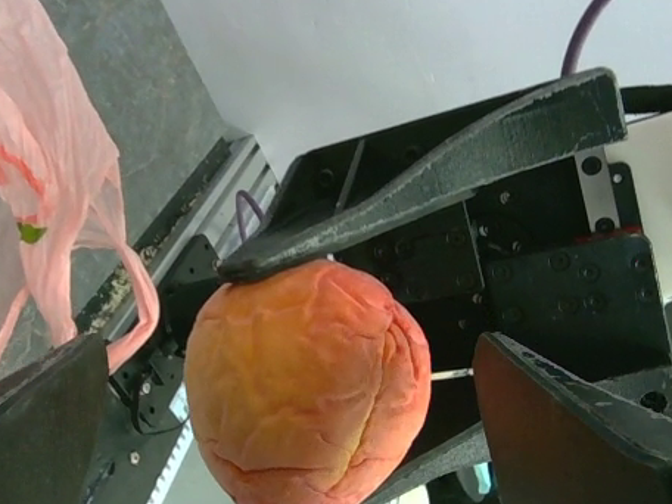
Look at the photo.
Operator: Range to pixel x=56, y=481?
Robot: Somewhere near 0.112 m.
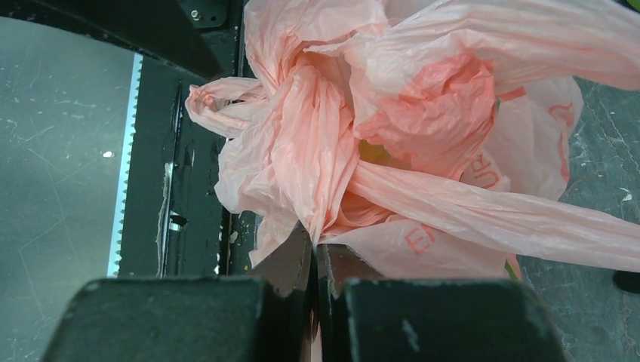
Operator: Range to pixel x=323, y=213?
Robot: Somewhere near 0.106 m.
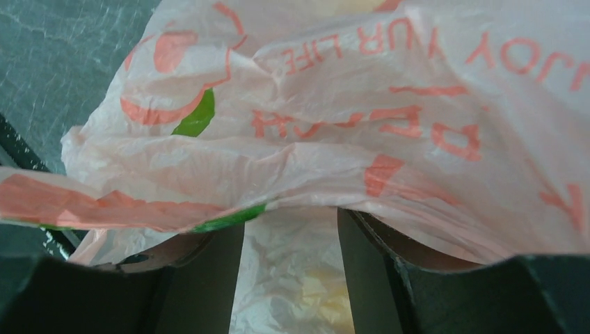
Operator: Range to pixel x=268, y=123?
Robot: Somewhere near 0.142 m.
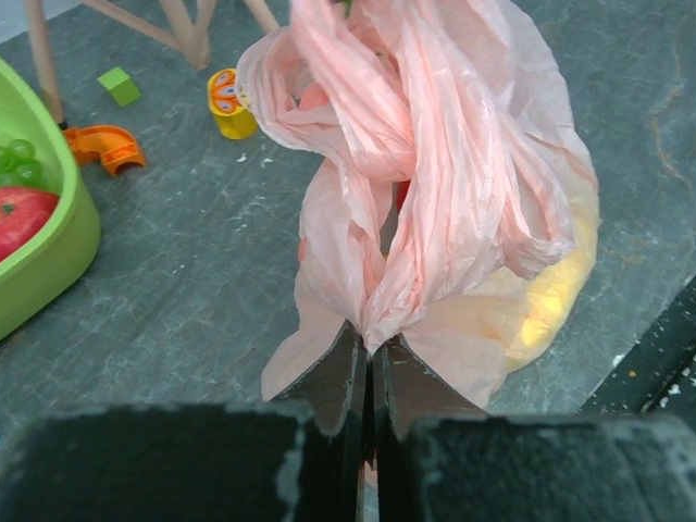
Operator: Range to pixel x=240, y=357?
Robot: Somewhere near 0.355 m.
